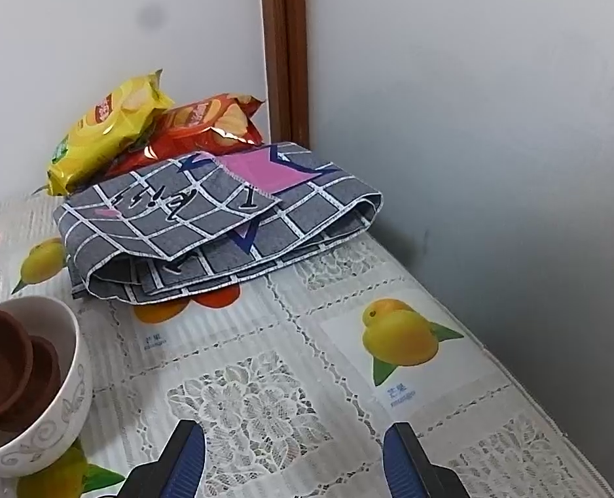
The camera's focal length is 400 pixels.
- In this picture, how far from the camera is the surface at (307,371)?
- 9.5 inches
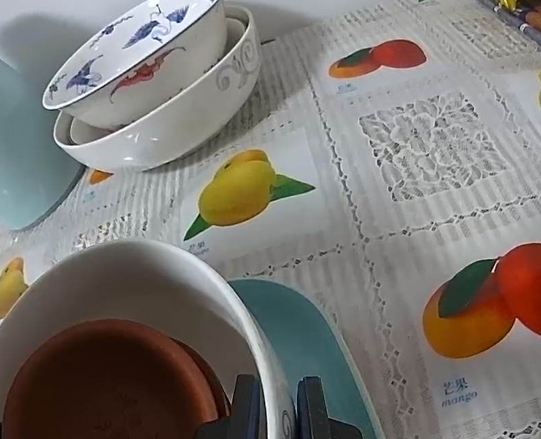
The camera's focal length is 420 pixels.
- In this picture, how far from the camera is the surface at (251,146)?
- 12.1 inches
